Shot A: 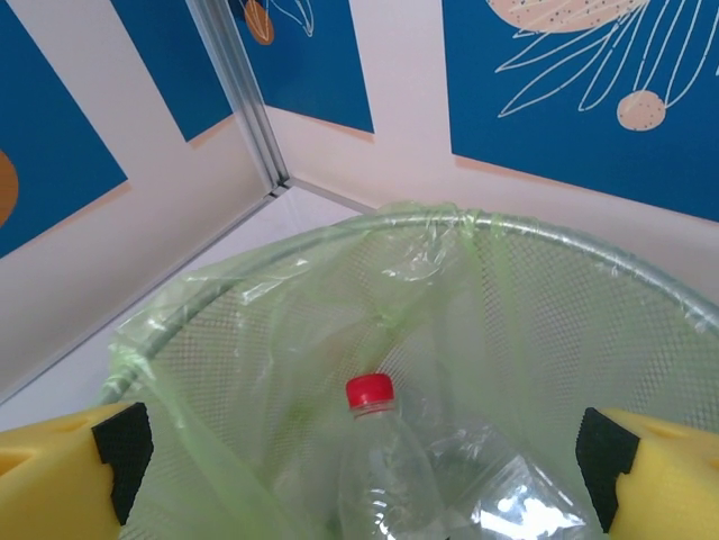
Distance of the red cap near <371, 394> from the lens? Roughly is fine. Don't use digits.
twenty-nine centimetres
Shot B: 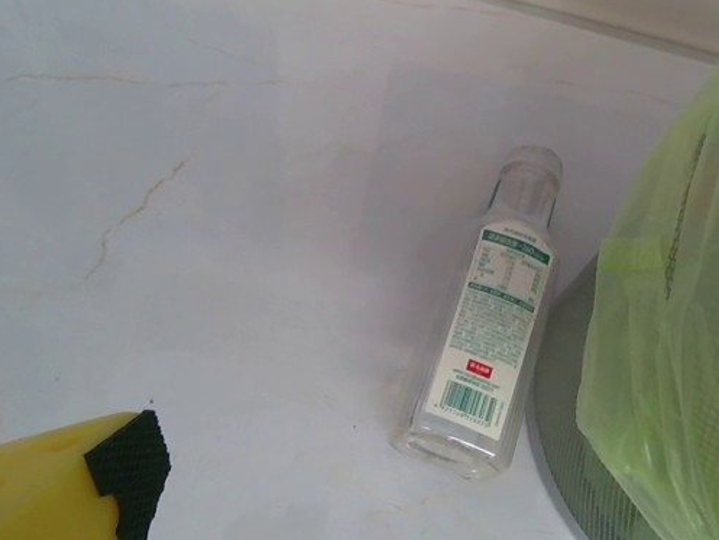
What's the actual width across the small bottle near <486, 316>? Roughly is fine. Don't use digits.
five centimetres
